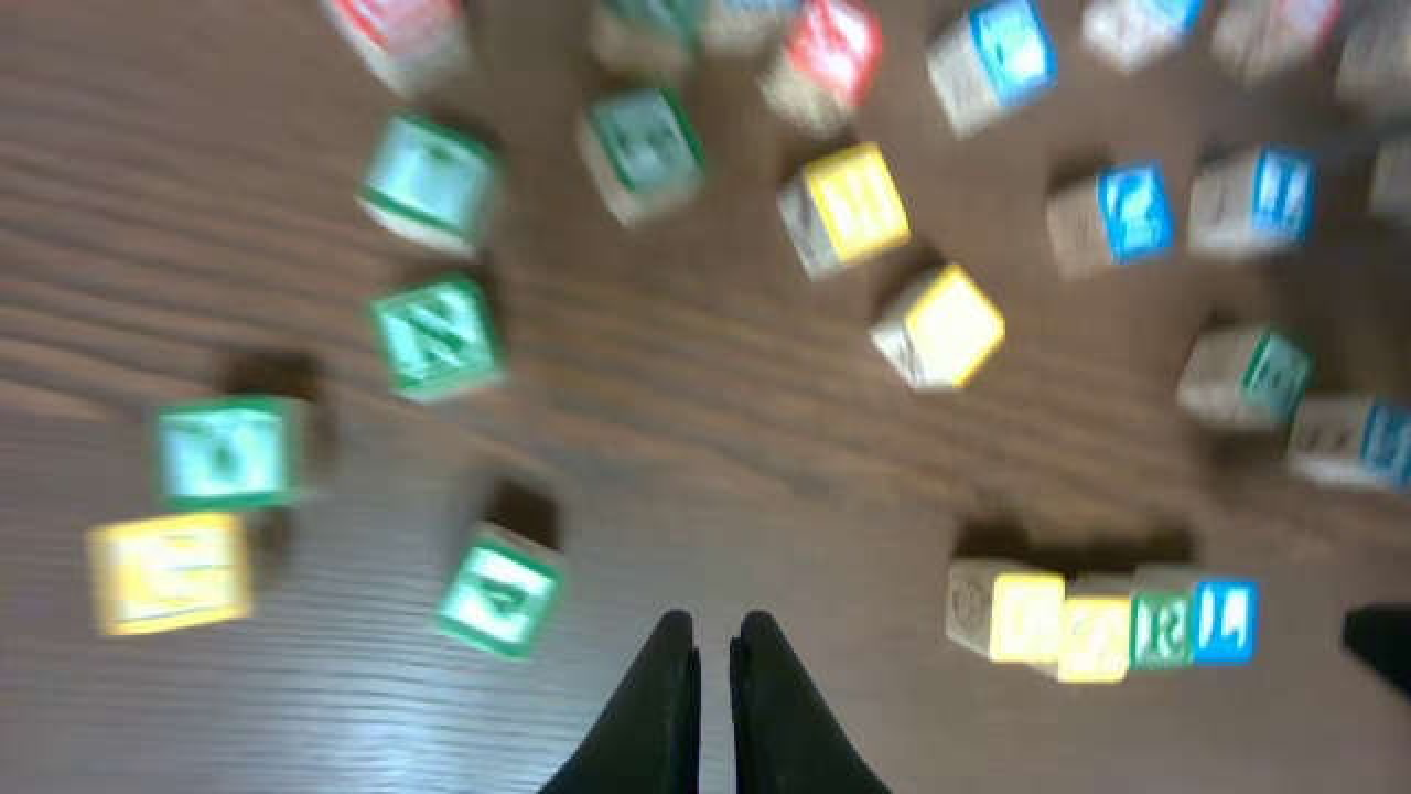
**If the yellow-faced cube seen at column 168, row 561 and the green-framed cube seen at column 433, row 320 were packed into a tray keeping their left-to-right order from the photo, which end would the green-framed cube seen at column 433, row 320 go in, right or left?**
Right

**To get rid of the yellow-faced cube seen at column 168, row 561 with a single half-width crop, which side should I cut away, right or left?**
Left

